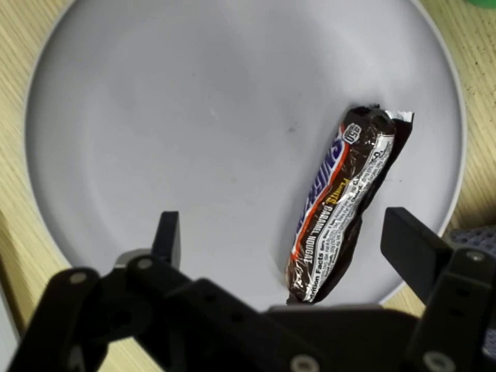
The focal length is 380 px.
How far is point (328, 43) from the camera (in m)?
0.214
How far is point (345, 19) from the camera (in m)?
0.207
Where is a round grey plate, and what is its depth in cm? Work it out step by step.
Position in the image: (186, 129)
Endpoints: (26, 154), (464, 154)
Span in pixels = 464 − 26 = 438 px
Actual span ≈ 26.6 cm
Depth = focal length × actual span ÷ span in pixels = 380 × 26.6 ÷ 438 = 23.1 cm
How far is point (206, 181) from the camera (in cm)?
24.8
